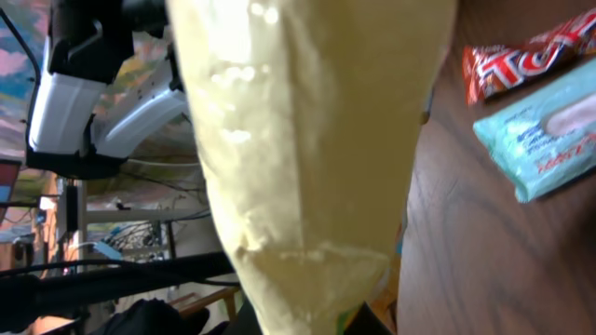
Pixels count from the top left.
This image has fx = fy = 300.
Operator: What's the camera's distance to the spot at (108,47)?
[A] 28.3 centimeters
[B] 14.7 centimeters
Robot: A
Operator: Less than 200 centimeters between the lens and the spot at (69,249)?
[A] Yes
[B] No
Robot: A
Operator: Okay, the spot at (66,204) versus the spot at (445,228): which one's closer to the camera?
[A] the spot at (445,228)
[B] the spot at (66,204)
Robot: A
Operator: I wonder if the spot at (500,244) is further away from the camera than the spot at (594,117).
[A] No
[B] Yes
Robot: B
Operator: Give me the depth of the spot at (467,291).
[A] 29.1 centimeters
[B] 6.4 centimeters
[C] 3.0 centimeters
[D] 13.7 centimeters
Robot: B
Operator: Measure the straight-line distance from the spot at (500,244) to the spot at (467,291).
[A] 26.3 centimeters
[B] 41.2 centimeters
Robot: A
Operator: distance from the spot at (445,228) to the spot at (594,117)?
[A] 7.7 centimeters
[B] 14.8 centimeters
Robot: B
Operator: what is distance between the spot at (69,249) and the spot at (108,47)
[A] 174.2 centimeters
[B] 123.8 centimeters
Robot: B
